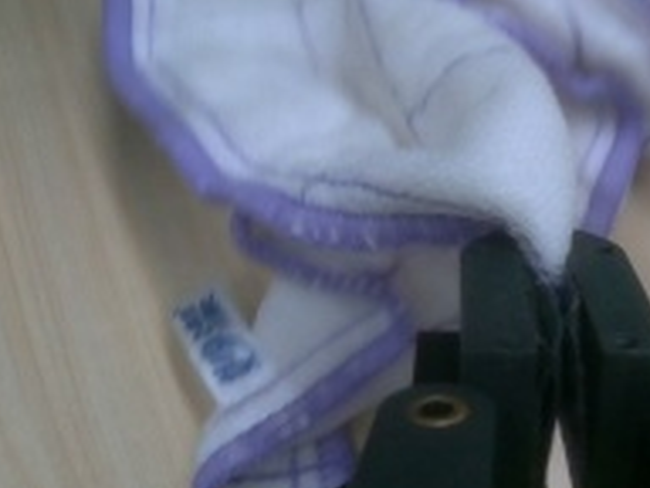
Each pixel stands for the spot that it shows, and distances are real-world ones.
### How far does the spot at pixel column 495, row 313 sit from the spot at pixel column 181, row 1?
5.0 inches

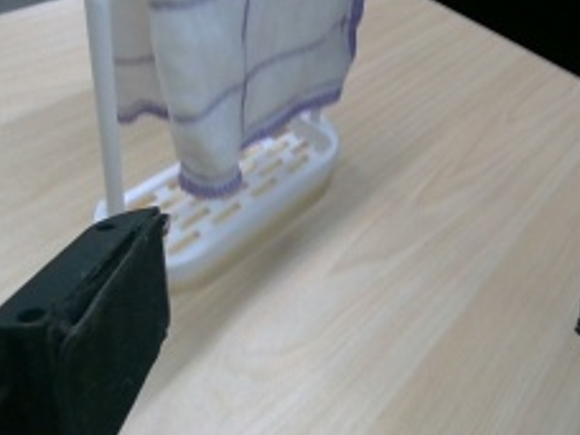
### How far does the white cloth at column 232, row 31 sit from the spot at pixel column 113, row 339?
6.1 inches

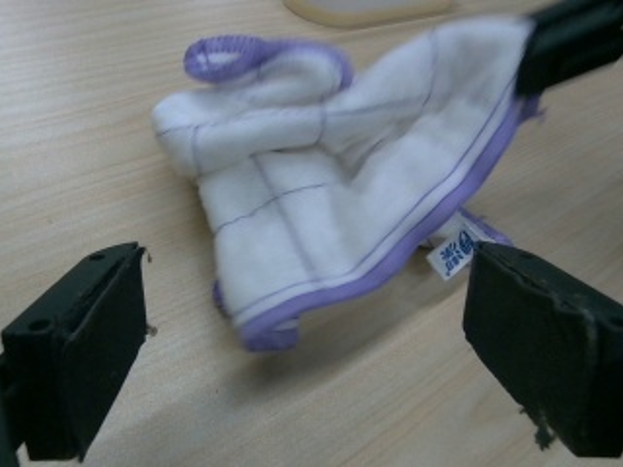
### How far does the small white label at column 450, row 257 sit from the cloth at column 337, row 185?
2.3 inches

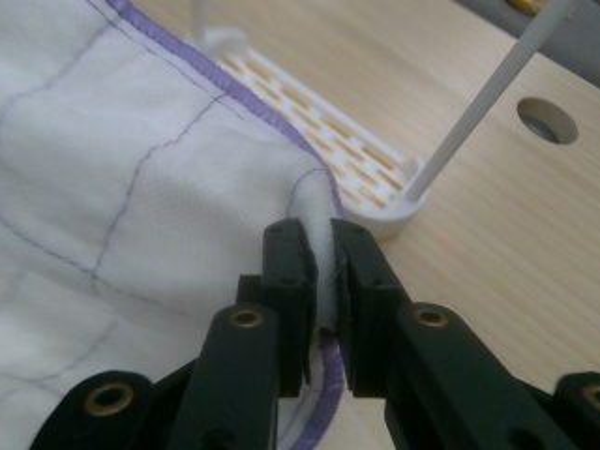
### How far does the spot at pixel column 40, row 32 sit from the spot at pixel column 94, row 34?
0.6 inches

